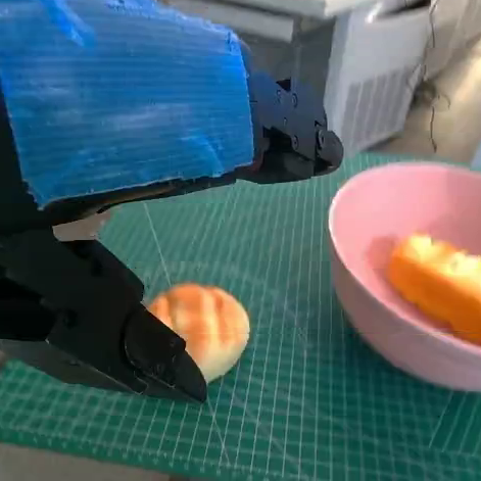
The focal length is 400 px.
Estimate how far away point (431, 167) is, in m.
0.336
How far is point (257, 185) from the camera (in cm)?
46.4
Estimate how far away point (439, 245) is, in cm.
31.2
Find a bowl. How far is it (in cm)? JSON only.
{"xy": [476, 210], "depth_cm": 34.9}
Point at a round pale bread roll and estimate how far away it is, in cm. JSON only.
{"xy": [206, 317], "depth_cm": 25.5}
